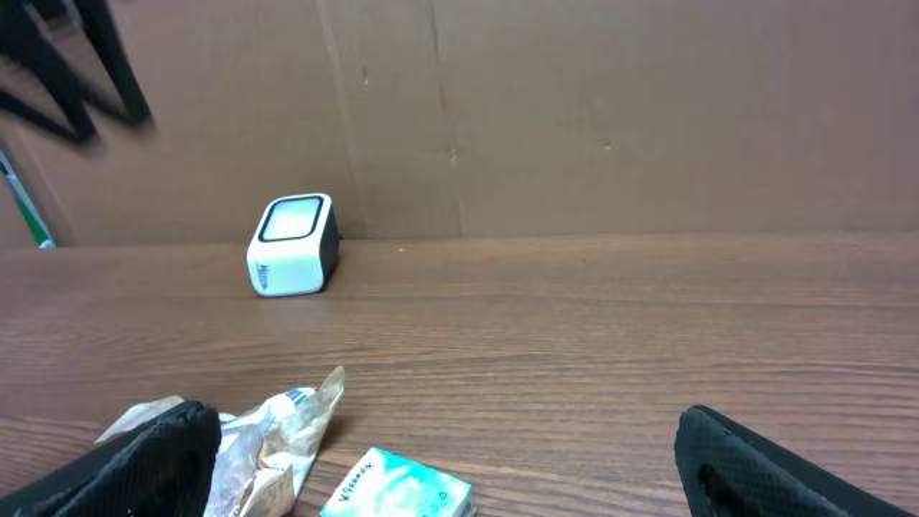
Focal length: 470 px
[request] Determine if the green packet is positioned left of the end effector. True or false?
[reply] True
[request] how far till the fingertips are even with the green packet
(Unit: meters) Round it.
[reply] 0.11 m
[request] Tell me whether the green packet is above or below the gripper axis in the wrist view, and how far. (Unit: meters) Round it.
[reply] 0.16 m down
